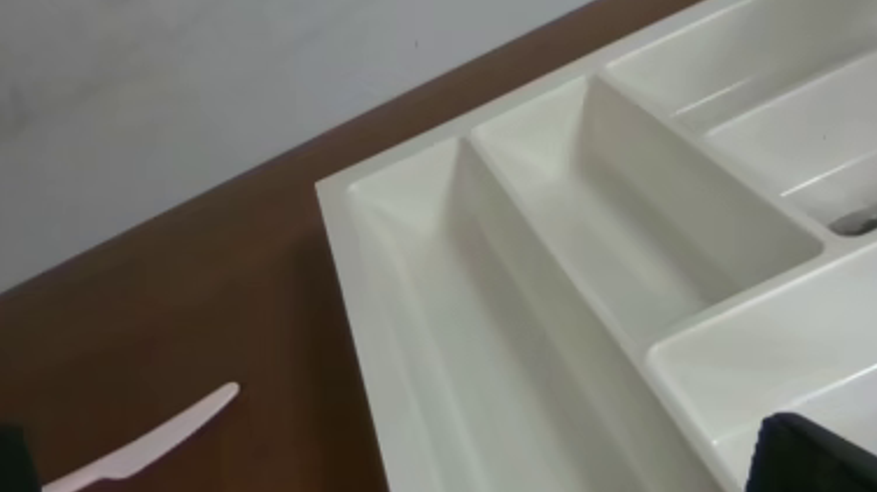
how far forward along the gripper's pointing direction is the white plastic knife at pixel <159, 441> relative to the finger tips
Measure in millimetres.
221 millimetres.
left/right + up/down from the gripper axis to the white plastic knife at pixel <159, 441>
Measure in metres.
0.123 metres to the left, 0.215 metres down.
